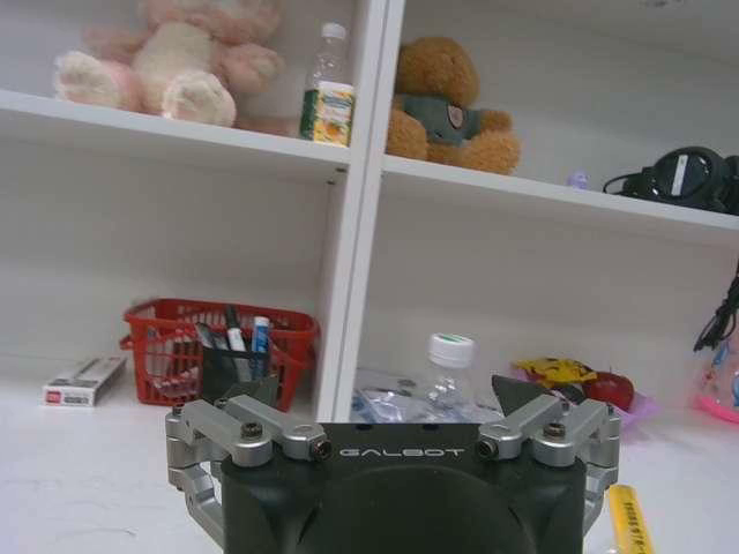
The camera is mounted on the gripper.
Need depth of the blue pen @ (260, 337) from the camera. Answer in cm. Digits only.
54.4
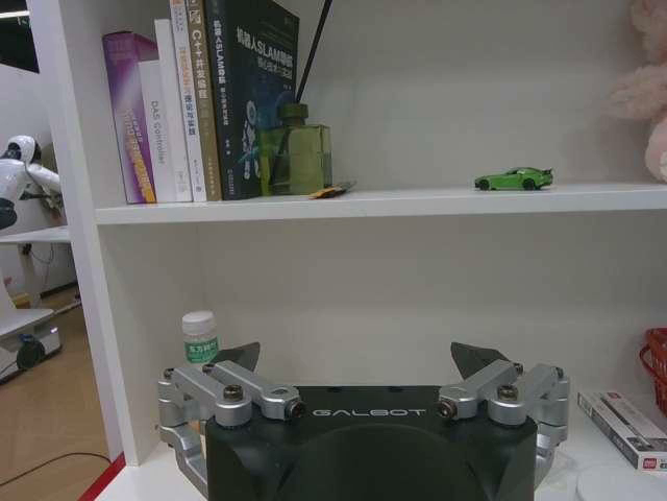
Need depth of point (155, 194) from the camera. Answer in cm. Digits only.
52.1
